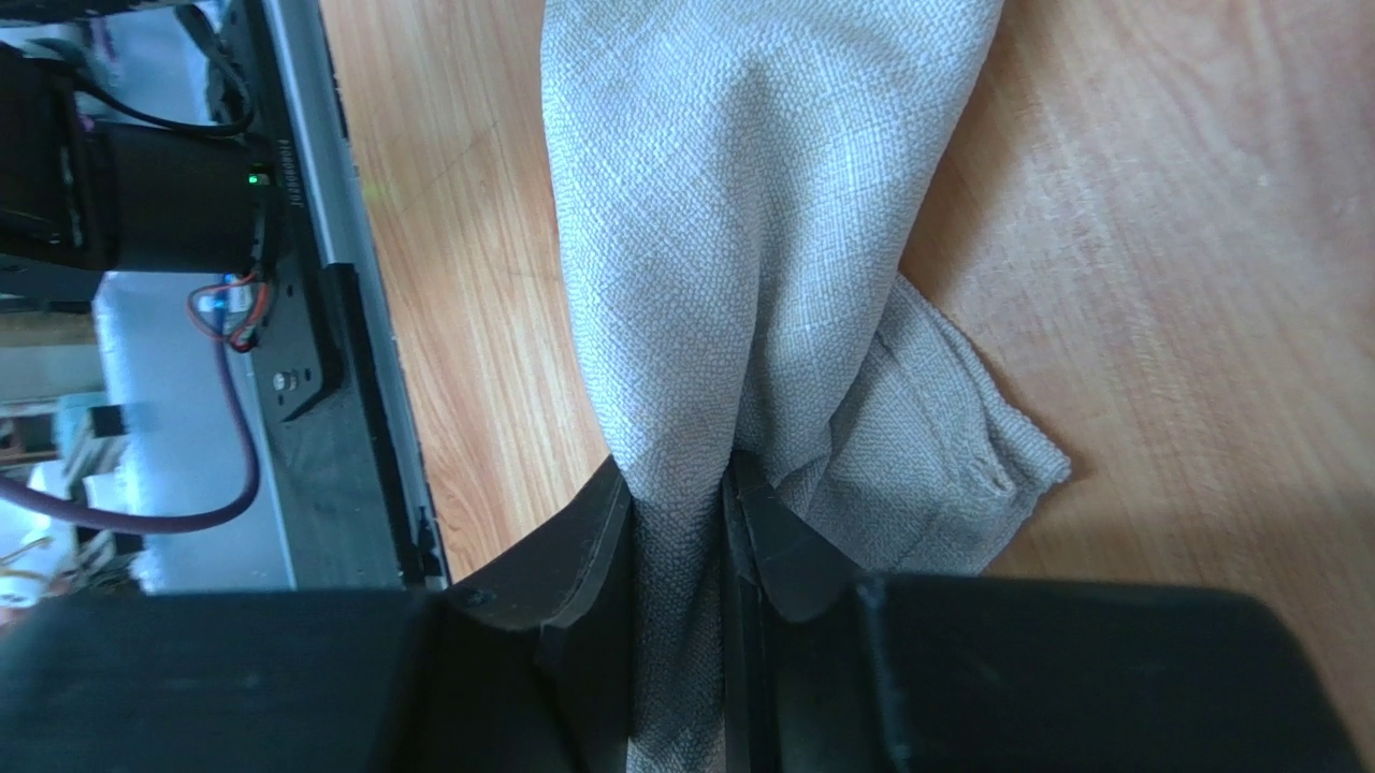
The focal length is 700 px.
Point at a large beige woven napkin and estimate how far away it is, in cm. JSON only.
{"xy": [752, 116], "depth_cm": 11.0}
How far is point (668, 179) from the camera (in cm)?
10.9
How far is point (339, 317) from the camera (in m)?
0.301
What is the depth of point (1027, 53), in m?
0.111
